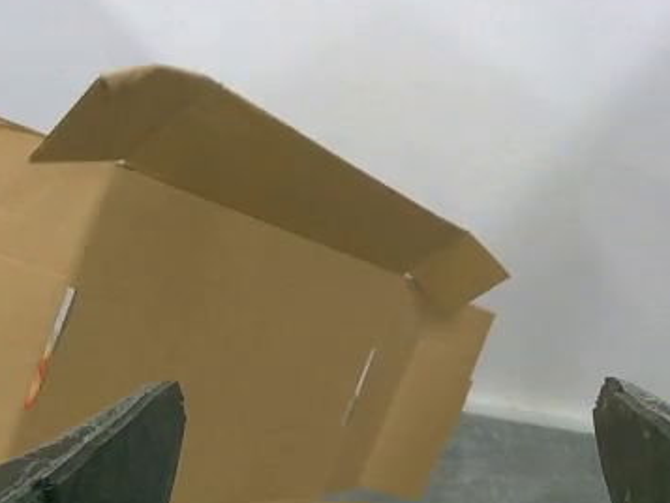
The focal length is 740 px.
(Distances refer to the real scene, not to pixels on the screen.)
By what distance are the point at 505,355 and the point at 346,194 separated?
58.1 centimetres

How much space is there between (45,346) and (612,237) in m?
0.613

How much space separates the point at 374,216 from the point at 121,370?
0.524 feet

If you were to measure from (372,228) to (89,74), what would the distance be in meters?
0.591

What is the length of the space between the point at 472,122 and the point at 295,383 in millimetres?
398

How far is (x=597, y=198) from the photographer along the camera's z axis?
29.71 inches

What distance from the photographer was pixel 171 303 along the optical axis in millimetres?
378

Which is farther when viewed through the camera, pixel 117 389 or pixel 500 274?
pixel 500 274

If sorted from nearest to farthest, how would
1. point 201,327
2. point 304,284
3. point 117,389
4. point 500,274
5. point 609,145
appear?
point 117,389 → point 201,327 → point 304,284 → point 500,274 → point 609,145

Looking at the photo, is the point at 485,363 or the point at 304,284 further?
the point at 485,363

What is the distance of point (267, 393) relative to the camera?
457mm

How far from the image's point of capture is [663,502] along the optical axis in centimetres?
10.7

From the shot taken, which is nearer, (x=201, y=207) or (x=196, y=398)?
(x=201, y=207)

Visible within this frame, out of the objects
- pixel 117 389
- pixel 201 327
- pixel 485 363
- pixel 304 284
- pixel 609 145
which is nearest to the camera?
pixel 117 389

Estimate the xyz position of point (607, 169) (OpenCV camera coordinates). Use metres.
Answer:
(0.278, -0.083, 0.736)

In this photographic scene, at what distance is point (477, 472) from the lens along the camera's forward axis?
844 millimetres

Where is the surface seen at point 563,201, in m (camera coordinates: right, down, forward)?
(0.245, -0.053, 0.771)

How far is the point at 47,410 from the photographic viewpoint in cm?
34.2

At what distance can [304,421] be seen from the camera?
498 millimetres

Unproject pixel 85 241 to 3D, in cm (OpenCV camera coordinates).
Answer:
(-11.0, -0.4, 33.5)

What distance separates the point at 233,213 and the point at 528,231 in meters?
0.496

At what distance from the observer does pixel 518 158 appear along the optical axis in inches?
30.11

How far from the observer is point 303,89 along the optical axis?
81.3 centimetres
